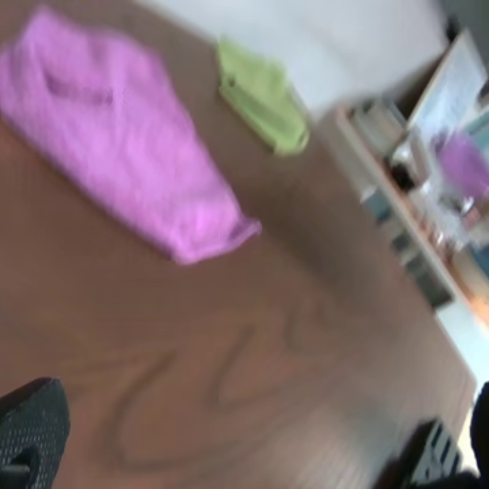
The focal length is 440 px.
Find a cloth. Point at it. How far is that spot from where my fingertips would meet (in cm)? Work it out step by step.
Where the fingertips would meet: at (260, 401), depth: about 9.5 cm
Cloth: at (76, 86), depth: about 40.5 cm
Forward = object depth - fingertip depth = 40.5 - 9.5 = 31.0 cm
Right of the fingertips: about -17.3 cm
Down from the fingertips: about -18.0 cm
Straight-line distance = sqrt(forward^2 + right^2 + down^2) = sqrt(31.0^2 + (-17.3)^2 + (-18.0)^2) = 39.8 cm
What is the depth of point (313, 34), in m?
1.036
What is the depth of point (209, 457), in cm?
30.7
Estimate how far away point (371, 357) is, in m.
0.589
